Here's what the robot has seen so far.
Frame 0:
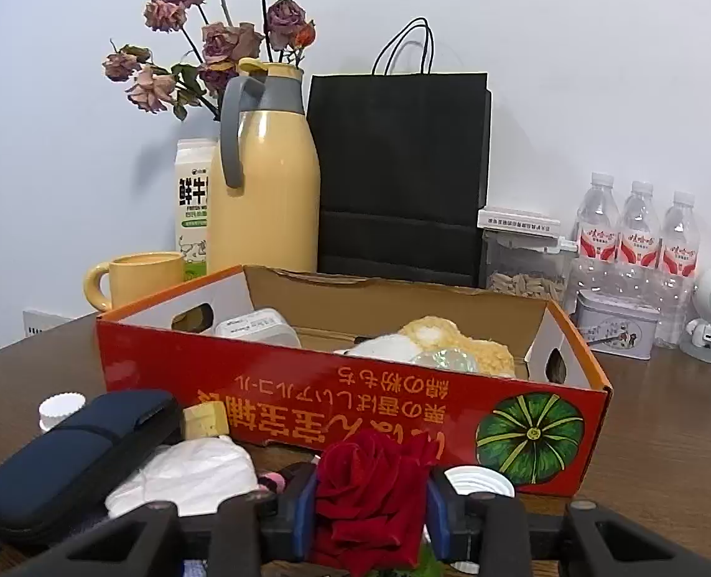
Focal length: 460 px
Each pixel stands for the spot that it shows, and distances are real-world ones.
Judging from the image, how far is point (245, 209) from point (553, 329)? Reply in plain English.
The distance is about 344 millimetres.
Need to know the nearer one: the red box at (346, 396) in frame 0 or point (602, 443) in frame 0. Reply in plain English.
The closer one is the red box at (346, 396) in frame 0.
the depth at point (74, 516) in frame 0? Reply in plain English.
Point (74, 516) in frame 0 sits about 156 millimetres away.
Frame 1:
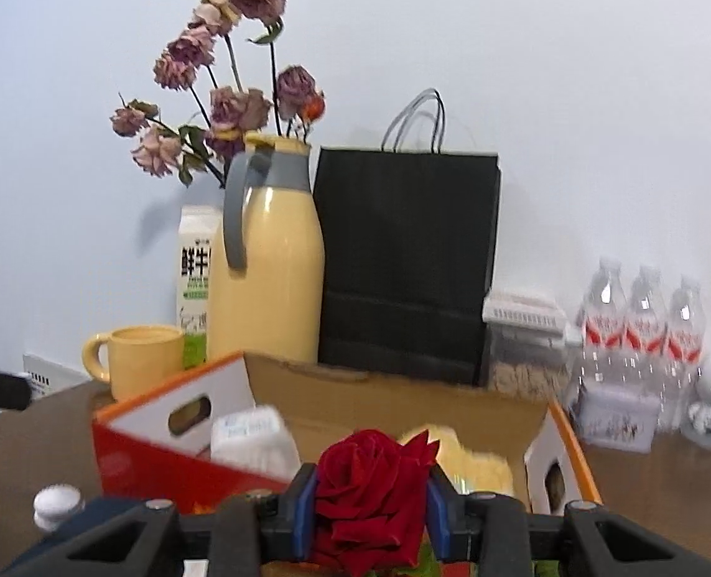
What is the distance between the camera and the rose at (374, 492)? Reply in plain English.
It's about 113 millimetres away.
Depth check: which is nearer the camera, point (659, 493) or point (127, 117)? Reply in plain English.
Point (659, 493) is closer.
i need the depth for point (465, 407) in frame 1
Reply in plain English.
Looks like 424 millimetres.
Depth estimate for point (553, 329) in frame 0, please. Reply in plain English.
Point (553, 329) in frame 0 sits about 376 millimetres away.
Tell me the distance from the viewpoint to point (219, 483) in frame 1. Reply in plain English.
Approximately 241 millimetres.
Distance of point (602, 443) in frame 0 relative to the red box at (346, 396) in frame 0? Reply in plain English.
About 204 millimetres, straight-line.
